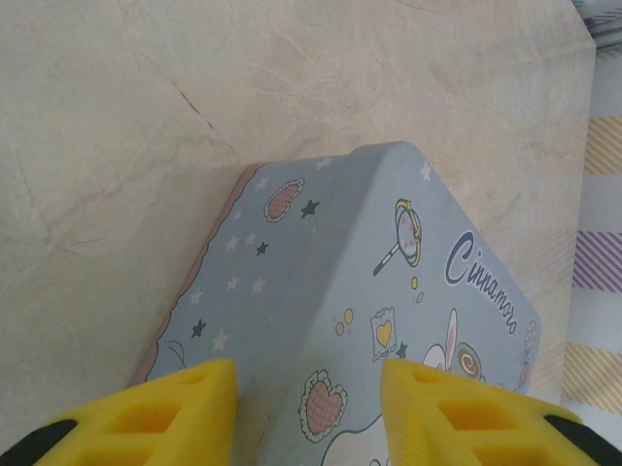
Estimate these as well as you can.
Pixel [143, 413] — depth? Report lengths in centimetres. Roughly 7.0 centimetres.
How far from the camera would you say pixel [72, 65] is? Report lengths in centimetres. Estimated at 11.8 centimetres.
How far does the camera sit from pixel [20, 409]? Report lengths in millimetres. It's 116 millimetres away.
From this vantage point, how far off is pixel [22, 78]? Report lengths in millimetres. Somewhere near 110 millimetres.
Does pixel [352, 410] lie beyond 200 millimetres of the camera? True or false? false
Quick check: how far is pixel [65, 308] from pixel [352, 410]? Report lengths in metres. Somewhere around 0.095 metres.
